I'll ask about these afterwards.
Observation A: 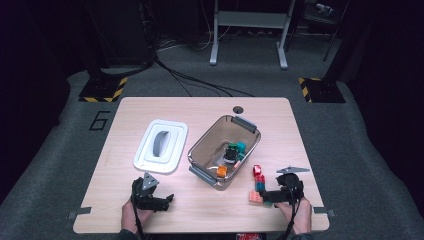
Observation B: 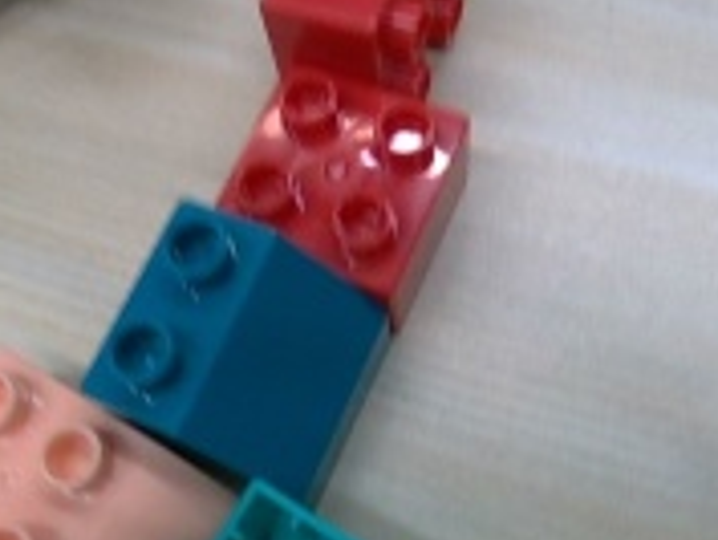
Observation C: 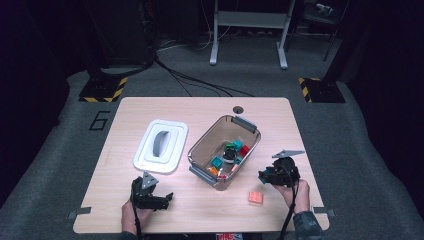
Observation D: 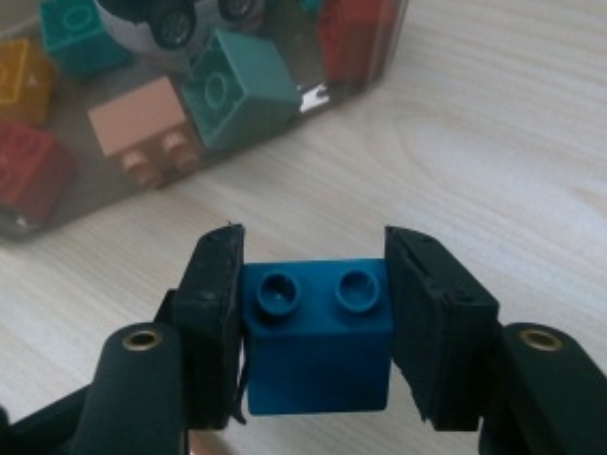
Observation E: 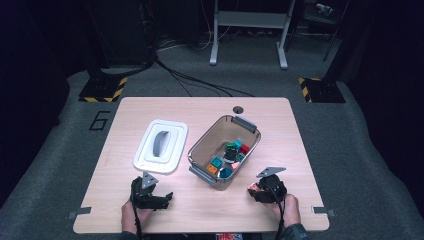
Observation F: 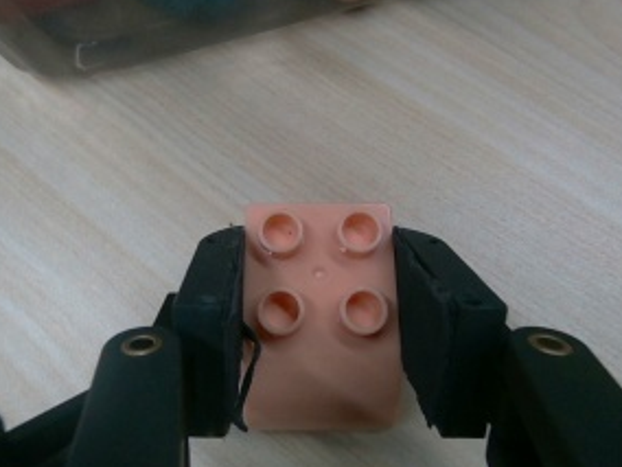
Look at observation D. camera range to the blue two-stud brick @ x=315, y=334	3.5in.
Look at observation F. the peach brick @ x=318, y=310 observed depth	3.6in.
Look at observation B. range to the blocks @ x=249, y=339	4.7in.
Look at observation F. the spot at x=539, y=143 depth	5.2in.
